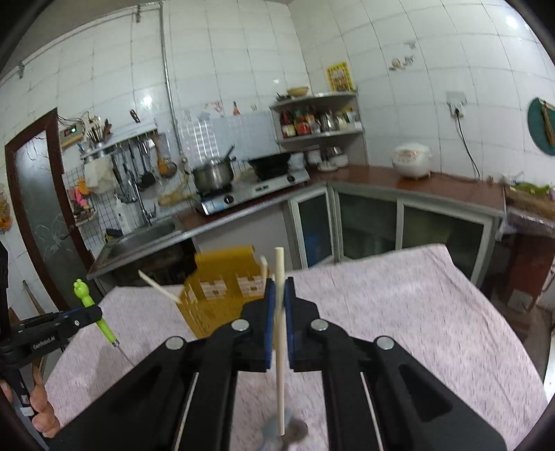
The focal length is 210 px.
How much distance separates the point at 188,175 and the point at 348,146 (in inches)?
53.54

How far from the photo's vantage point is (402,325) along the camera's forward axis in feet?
0.988

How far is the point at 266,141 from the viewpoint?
169.0 cm

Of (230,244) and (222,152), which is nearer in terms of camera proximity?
(230,244)

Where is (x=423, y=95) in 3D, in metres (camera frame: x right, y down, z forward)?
(0.976, -0.893, 0.978)

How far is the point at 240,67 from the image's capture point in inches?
54.26

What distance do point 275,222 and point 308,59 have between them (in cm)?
168.8

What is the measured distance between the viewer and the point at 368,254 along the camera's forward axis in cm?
132.9

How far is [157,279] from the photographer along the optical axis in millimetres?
1149

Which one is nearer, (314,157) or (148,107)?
(148,107)

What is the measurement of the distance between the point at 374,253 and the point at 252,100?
1.496 m

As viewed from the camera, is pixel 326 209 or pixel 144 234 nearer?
pixel 144 234

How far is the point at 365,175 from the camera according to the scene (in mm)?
1331

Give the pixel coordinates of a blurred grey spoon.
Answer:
[291, 430]

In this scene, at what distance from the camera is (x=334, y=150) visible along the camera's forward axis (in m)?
1.717

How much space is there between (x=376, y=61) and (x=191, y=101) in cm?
142.4

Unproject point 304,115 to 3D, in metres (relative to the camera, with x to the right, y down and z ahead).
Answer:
(0.221, -0.937, 1.591)

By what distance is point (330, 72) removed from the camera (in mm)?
1504
